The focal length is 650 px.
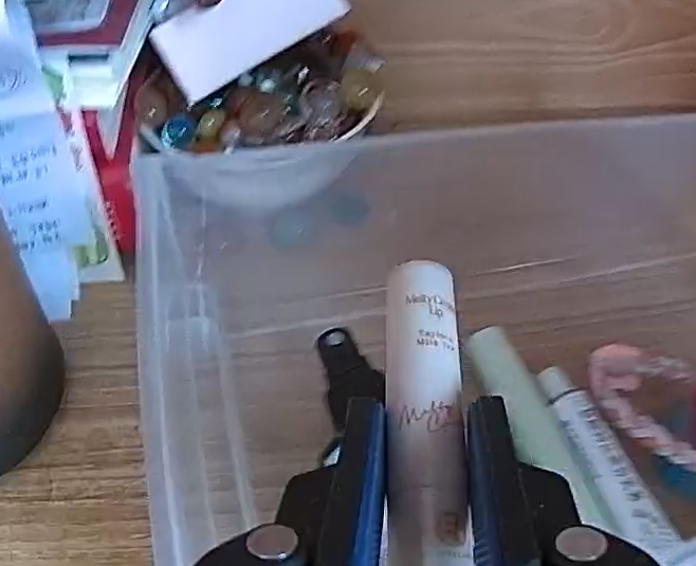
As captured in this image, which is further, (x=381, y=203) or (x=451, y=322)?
(x=381, y=203)

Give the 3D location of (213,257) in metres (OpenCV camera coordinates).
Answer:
(-0.052, -0.009, 0.247)

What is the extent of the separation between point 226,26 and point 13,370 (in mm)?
145

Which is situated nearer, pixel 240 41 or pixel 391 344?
pixel 391 344

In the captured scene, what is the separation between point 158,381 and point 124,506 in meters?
0.08

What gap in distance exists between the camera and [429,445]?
0.12 meters

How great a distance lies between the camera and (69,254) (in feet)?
0.83

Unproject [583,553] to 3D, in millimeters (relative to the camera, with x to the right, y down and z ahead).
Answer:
(29, 35, 74)

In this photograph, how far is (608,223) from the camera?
27.5 cm

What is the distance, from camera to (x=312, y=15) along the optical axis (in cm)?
23.6

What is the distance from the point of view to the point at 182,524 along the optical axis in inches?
4.88

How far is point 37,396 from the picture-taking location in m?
0.21

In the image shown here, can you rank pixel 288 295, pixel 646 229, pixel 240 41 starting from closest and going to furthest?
1. pixel 240 41
2. pixel 288 295
3. pixel 646 229

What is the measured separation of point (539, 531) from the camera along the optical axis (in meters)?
0.08

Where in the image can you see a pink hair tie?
(642, 419)

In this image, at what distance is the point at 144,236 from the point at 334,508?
0.370 feet

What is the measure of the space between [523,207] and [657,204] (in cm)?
7.2

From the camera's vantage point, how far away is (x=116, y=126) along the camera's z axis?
0.784 feet

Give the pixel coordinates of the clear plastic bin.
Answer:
[187, 313]
